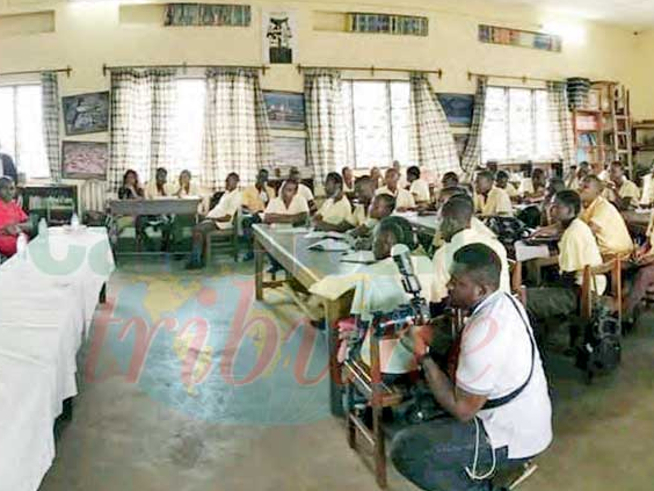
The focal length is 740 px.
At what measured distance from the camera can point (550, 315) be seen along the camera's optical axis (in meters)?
4.55

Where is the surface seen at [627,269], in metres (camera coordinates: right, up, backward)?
(2.14, -0.17, -5.48)

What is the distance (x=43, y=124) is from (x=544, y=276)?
22.0 ft

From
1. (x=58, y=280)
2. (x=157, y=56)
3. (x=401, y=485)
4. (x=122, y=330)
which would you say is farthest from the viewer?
(x=157, y=56)

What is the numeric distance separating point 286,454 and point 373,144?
301 inches

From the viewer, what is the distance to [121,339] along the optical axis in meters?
5.30

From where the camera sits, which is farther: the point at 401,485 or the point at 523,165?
the point at 523,165

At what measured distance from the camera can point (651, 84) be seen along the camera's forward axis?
13876 millimetres

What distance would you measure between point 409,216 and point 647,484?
4411 mm

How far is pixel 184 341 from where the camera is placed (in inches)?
205

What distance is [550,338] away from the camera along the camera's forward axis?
208 inches

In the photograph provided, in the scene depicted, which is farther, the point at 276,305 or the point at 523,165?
the point at 523,165

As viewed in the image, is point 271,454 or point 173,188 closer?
point 271,454

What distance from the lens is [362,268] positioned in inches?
154

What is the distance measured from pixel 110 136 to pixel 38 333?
6788mm

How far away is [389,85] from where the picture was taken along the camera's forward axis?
34.8 feet

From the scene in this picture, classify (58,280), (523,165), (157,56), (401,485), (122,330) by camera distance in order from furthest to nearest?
1. (523,165)
2. (157,56)
3. (122,330)
4. (58,280)
5. (401,485)

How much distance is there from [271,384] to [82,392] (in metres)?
1.09

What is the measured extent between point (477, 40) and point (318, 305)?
275 inches

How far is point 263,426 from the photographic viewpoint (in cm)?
370

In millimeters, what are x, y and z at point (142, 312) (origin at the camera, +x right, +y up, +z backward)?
(-1553, -565, -6077)

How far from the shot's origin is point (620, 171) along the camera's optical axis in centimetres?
1084

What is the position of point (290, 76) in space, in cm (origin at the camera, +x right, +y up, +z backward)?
(-50, 227, -988)
